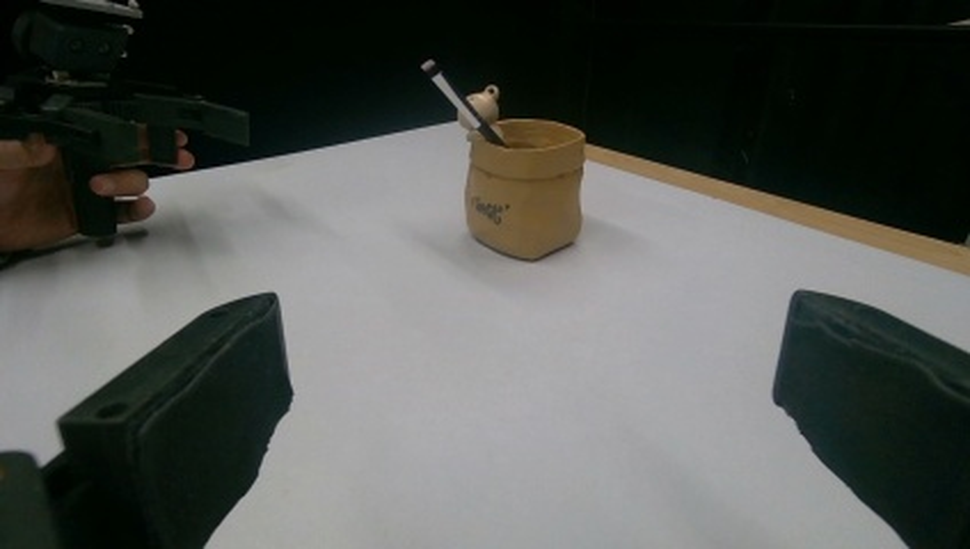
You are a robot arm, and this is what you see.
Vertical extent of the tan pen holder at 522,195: 75 mm
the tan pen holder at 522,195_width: 77 mm
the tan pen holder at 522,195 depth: 314 mm
